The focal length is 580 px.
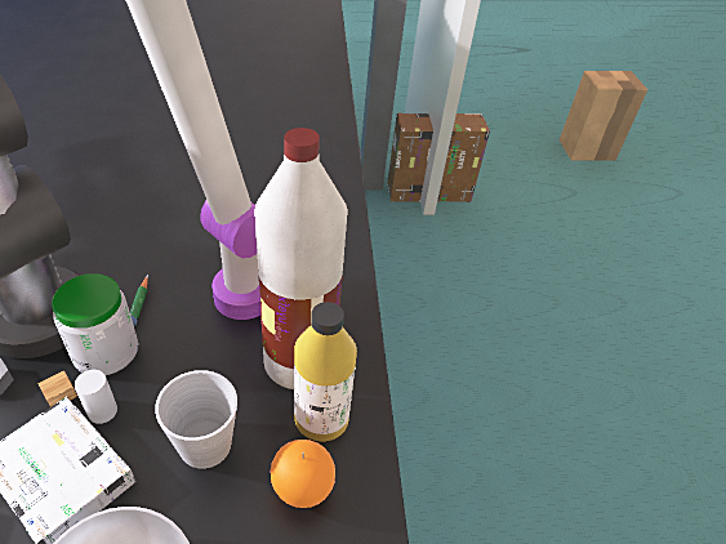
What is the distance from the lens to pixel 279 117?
3.689 ft

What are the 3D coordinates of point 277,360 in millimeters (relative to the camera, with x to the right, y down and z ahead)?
(-96, 100, 647)

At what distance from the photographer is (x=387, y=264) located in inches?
80.39

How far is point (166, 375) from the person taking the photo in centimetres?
67.2

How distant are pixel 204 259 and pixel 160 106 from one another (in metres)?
0.476

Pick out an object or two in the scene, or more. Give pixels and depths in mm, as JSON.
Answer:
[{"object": "block", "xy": [57, 388], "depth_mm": 621}, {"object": "bottle", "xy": [297, 249], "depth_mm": 524}]

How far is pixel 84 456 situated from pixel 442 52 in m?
1.775

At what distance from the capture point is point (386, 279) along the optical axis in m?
1.990

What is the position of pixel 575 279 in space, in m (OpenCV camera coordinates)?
(0.710, 0.025, 2.067)

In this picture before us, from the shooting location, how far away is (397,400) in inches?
64.71

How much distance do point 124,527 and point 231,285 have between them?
1.011 feet

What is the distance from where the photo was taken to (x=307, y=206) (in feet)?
1.670

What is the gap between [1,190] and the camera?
56.1 centimetres

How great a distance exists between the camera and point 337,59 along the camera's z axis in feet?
4.348

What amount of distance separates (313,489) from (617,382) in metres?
1.445
